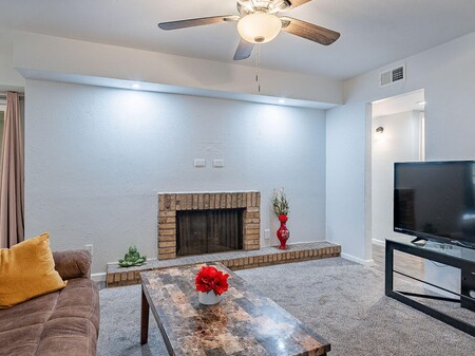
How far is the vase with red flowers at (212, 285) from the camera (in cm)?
176.4
